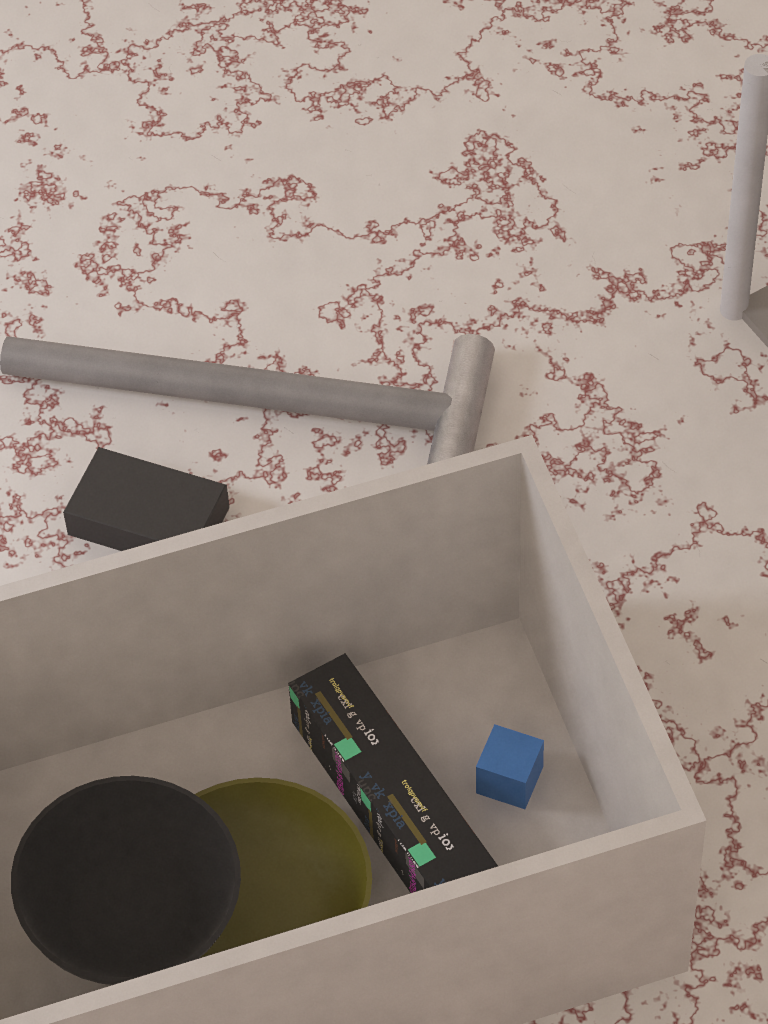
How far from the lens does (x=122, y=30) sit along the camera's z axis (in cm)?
204.9

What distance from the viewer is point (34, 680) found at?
1635mm

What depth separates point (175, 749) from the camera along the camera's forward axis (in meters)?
1.702

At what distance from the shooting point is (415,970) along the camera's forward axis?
1502mm

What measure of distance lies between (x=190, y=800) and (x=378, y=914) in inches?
7.25

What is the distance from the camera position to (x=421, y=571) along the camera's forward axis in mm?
1674

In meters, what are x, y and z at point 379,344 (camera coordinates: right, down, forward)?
(-0.003, -0.108, 1.877)

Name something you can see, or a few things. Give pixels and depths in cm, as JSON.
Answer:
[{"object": "hammer", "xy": [277, 387], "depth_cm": 182.9}, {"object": "block", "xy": [509, 766], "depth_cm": 165.3}]

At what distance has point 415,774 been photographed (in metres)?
1.635

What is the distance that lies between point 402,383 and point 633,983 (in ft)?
1.464

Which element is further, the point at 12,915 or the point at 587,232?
the point at 587,232

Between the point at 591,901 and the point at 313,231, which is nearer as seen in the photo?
the point at 591,901

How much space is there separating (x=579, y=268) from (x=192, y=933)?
558mm

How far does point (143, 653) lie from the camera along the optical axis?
164.8 cm

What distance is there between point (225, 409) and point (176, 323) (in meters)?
0.079

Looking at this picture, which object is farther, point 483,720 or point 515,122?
point 515,122

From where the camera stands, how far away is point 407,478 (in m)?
1.604

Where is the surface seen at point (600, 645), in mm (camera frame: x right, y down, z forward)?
(116, 72, 1553)
